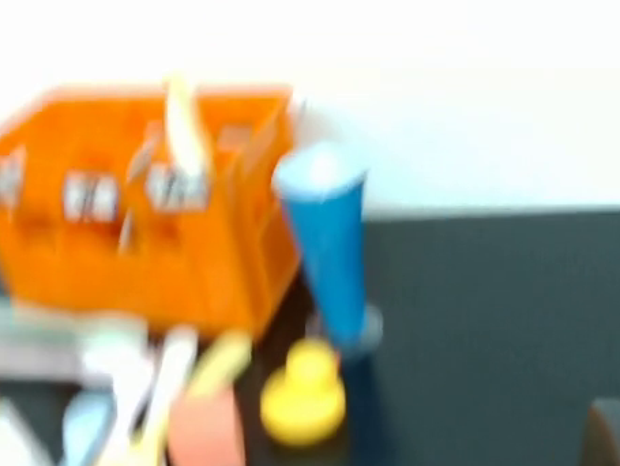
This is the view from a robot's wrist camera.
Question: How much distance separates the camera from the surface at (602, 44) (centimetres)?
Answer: 56.9

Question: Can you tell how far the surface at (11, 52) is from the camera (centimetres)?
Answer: 64.5

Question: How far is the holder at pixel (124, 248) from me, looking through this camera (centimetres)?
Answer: 53.0

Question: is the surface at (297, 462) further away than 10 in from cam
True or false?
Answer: True

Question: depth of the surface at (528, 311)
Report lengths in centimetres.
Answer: 54.3

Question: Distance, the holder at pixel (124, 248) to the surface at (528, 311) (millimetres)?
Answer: 265

